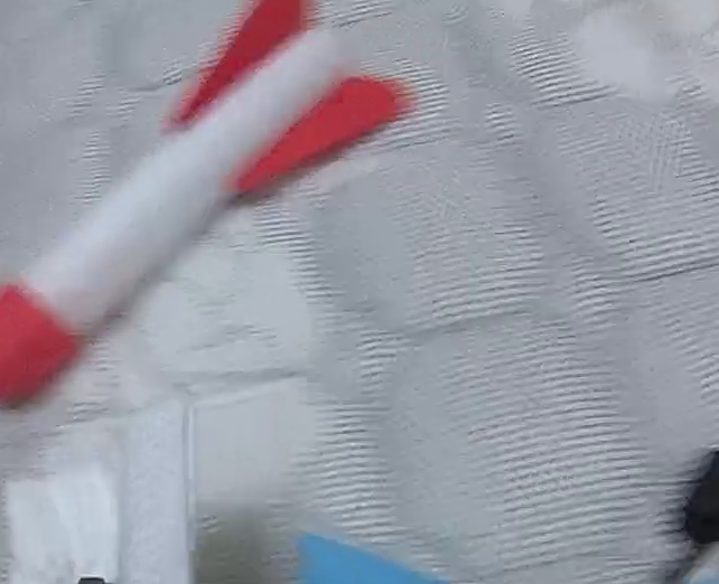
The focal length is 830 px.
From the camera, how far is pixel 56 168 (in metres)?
0.306

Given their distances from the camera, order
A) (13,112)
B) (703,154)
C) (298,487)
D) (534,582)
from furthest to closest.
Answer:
(13,112) → (703,154) → (298,487) → (534,582)

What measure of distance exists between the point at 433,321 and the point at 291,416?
48mm

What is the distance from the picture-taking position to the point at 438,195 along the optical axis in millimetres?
258

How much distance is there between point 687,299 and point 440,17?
0.457 ft

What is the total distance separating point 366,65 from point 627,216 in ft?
0.357

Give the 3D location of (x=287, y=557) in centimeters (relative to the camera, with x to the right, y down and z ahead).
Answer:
(-1.7, 6.8, 20.8)

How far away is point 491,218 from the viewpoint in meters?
0.249

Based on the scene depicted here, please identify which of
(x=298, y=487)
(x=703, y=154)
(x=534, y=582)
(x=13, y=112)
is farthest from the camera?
(x=13, y=112)

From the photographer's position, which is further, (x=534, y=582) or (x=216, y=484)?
(x=216, y=484)

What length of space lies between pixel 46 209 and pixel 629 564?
0.233m

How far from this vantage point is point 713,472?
0.626 ft

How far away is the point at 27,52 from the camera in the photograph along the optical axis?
0.350 meters

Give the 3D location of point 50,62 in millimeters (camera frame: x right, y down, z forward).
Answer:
(-130, -105, 341)

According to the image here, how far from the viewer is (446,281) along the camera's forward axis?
0.242 m

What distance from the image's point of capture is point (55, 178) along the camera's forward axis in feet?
0.994

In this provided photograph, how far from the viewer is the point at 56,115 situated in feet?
1.055

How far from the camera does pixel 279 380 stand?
0.235 m

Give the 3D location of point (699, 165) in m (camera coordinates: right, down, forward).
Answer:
(0.107, -0.042, 0.244)

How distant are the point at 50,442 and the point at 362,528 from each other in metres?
0.101

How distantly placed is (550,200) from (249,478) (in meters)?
0.121

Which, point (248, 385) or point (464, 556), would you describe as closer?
point (464, 556)
